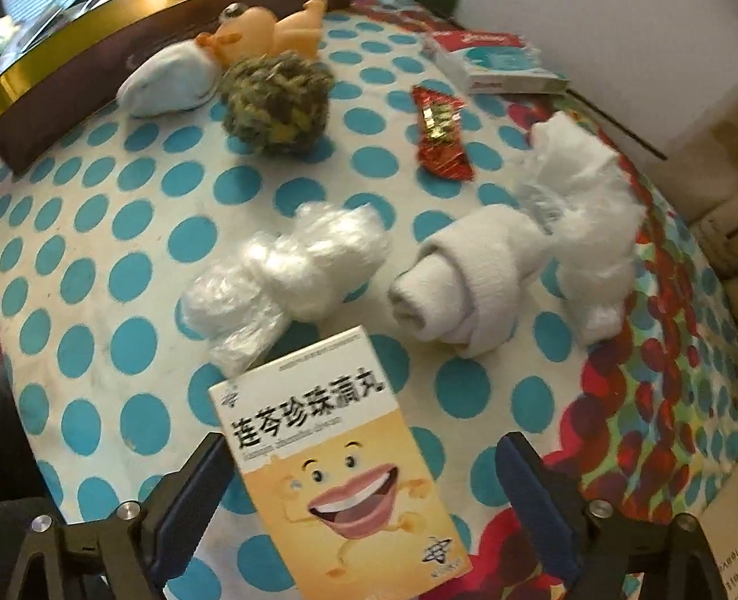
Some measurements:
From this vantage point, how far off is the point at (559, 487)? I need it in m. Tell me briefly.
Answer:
The camera is 0.071 meters from the point at (559, 487).
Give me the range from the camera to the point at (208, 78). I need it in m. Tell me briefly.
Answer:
Depth: 0.159 meters.
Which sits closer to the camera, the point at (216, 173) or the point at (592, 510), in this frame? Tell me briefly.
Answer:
The point at (592, 510) sits closer.
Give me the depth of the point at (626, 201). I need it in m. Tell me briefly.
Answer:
It's roughly 0.113 meters from the lens.
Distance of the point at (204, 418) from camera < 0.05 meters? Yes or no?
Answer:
No
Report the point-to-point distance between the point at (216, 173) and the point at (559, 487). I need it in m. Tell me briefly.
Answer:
About 0.188 meters apart.
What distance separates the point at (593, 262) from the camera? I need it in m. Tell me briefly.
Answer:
It's about 0.119 meters away.
